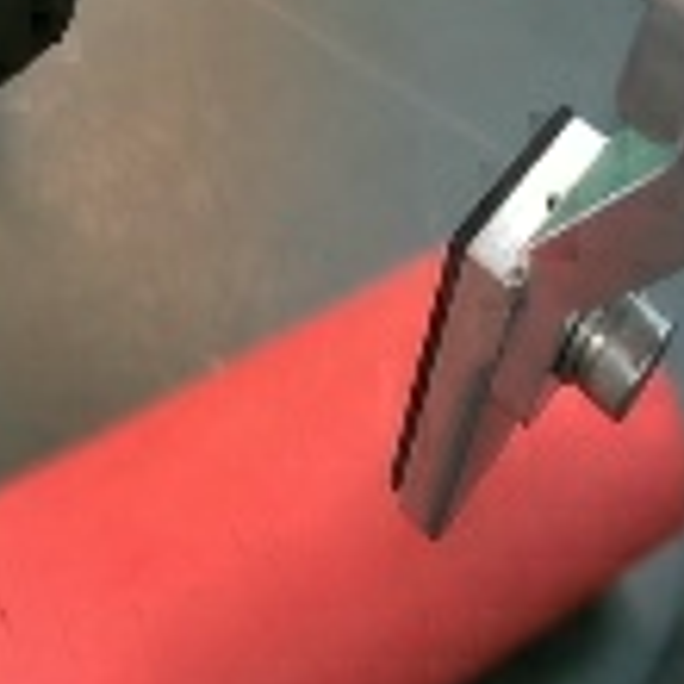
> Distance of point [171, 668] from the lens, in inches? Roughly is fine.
5 inches.
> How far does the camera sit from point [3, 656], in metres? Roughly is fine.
0.12 metres.
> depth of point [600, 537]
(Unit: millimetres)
157 millimetres.
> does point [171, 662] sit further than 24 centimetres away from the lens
No.
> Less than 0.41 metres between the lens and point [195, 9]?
Yes.
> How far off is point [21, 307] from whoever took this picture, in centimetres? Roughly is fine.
20 centimetres.
